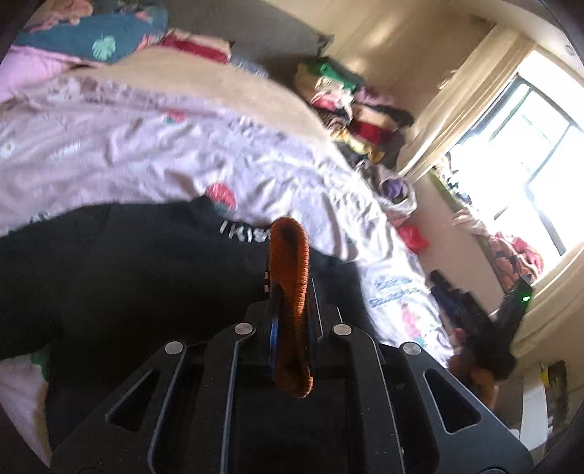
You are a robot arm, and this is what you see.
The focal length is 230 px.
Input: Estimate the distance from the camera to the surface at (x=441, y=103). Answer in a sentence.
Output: Looking through the camera, the surface at (x=441, y=103) is about 1.338 m away.
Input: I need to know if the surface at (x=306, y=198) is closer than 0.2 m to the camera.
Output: No.
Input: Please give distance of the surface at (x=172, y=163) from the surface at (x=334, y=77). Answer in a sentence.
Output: From the surface at (x=172, y=163) to the surface at (x=334, y=77) it is 1.487 m.
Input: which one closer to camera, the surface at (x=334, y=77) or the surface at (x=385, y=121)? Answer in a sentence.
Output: For the surface at (x=334, y=77) versus the surface at (x=385, y=121), closer to the camera is the surface at (x=334, y=77).
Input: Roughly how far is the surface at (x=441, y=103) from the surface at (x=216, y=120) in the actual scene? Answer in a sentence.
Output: distance from the surface at (x=441, y=103) to the surface at (x=216, y=120) is roughly 1.858 m
